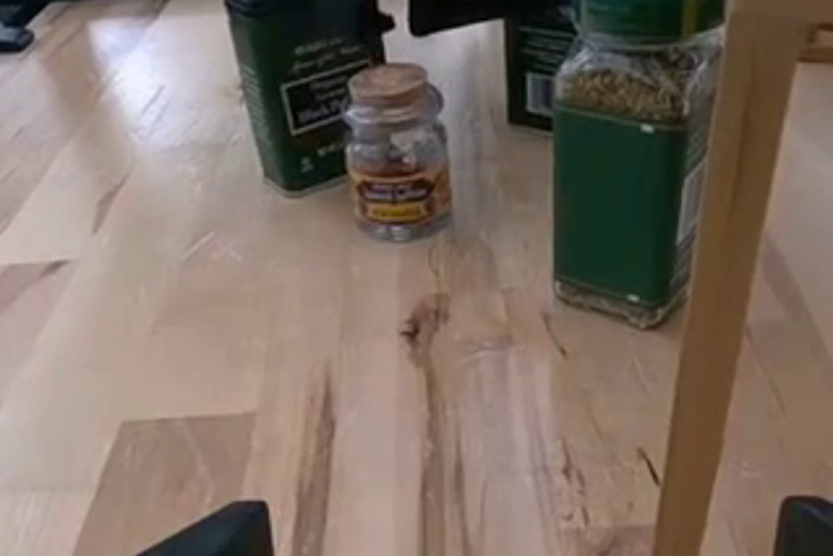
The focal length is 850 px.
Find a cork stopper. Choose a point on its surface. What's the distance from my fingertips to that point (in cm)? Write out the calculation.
Where the fingertips would meet: at (527, 550), depth ≈ 10.9 cm
Cork stopper: at (390, 84), depth ≈ 31.1 cm
Forward = object depth - fingertip depth = 31.1 - 10.9 = 20.2 cm
Right of the fingertips ≈ -3.1 cm
Down from the fingertips ≈ -13.7 cm
Distance = sqrt(forward^2 + right^2 + down^2) = sqrt(20.2^2 + (-3.1)^2 + (-13.7)^2) = 24.6 cm
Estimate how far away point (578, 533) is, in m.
0.222
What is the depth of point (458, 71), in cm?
47.0
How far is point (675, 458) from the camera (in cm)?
14.8
